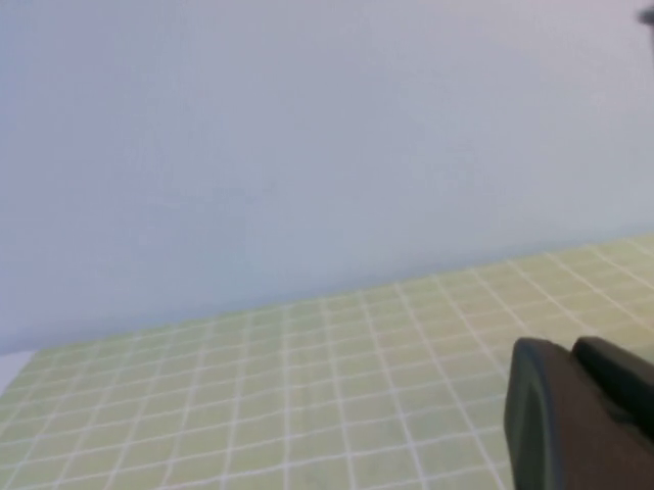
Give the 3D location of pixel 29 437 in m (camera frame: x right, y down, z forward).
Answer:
(-0.274, 0.172, 0.581)

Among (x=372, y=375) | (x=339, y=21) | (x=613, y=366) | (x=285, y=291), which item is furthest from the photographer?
(x=285, y=291)

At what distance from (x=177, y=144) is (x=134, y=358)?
25.1 centimetres

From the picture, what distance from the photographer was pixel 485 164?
2.429ft

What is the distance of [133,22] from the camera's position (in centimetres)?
66.7

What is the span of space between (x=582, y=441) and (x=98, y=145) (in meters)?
0.71

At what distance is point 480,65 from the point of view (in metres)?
0.70

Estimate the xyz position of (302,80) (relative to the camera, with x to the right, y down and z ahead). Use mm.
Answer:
(-23, -196, 697)

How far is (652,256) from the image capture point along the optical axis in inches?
27.38

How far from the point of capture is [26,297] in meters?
0.77

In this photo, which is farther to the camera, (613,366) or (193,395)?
(193,395)

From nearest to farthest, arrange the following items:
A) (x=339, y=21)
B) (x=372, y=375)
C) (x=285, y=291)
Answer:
1. (x=372, y=375)
2. (x=339, y=21)
3. (x=285, y=291)

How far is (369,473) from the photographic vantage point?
1.440 ft

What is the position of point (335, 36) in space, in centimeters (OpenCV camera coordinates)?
(1.4, -24.0, 68.3)

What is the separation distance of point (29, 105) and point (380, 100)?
393mm

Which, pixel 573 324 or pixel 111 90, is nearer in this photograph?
pixel 573 324

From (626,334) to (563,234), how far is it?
9.63 inches

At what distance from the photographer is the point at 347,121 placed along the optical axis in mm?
716

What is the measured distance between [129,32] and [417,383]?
0.47 m

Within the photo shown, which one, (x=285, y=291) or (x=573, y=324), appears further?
(x=285, y=291)

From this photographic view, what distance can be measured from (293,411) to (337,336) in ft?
0.46

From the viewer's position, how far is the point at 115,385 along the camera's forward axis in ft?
2.13

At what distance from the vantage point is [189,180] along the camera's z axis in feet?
2.40
